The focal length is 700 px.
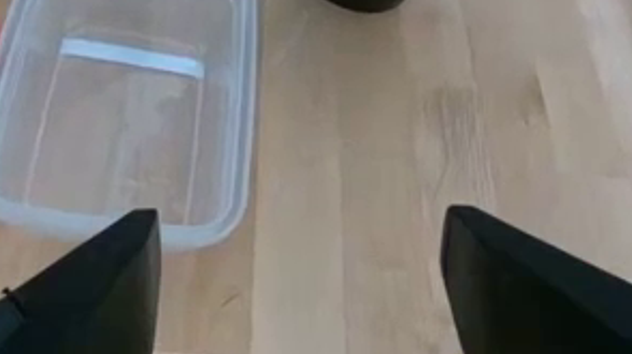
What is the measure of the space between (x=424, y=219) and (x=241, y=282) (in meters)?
0.11

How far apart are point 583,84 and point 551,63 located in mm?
25

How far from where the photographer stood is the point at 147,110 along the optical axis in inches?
14.69

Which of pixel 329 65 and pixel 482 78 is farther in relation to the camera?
pixel 482 78

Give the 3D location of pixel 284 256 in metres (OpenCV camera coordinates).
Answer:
(-0.017, 0.040, 0.357)

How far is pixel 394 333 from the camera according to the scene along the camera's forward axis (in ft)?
1.17

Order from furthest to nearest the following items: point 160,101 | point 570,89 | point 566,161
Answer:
1. point 570,89
2. point 566,161
3. point 160,101

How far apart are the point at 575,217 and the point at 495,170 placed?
52mm

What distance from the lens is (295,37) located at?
0.43 meters

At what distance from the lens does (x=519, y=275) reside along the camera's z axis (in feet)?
0.28

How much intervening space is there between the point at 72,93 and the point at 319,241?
0.508 ft

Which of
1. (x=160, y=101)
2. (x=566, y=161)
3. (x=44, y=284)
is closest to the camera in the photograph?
(x=44, y=284)

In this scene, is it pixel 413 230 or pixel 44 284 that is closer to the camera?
pixel 44 284

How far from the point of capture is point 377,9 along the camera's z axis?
46.0cm

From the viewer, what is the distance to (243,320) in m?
0.33

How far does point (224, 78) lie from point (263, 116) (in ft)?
0.11

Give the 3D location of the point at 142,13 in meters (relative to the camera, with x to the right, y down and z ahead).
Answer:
(-0.101, -0.095, 0.389)

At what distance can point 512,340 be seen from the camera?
88mm

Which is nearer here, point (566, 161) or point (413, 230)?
point (413, 230)

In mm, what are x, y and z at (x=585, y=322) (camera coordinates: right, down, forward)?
(26, 14, 74)

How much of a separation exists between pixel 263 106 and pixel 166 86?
5.7cm

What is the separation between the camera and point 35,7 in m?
0.34

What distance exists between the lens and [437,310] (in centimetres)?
36.9
